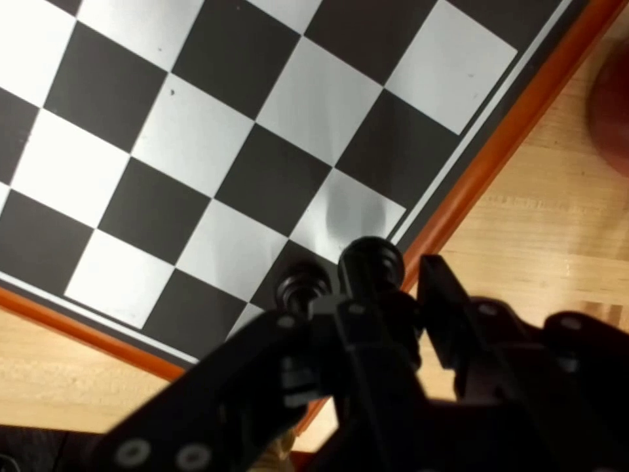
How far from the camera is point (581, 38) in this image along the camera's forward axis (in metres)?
0.200

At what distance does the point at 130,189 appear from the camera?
21.5 centimetres

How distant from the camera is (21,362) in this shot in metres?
0.271

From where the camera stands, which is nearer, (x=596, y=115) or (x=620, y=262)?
(x=596, y=115)

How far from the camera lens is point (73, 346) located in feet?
0.880

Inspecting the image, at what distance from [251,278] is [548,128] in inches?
6.23

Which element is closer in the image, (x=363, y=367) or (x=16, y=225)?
(x=363, y=367)

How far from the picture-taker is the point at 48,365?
273 millimetres

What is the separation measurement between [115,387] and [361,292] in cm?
20.5

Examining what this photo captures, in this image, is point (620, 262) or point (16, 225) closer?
point (16, 225)

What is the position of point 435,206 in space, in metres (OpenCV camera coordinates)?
(0.056, -0.014, 0.222)

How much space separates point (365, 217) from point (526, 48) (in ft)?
0.315

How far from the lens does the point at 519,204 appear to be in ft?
0.795

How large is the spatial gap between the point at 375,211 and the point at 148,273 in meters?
0.112

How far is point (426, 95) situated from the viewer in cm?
20.3

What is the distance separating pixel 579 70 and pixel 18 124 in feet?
0.812

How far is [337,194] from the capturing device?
21.7cm

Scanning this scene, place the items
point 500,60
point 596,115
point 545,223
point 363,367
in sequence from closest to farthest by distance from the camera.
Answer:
point 363,367
point 500,60
point 596,115
point 545,223

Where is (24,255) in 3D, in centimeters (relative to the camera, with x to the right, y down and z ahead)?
(-13.7, 0.9, 22.6)

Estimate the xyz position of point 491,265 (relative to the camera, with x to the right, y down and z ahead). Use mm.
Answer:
(94, 16, 255)

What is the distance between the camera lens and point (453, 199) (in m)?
0.225

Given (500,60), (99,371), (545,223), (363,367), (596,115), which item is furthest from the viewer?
(99,371)

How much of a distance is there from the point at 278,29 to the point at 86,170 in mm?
103
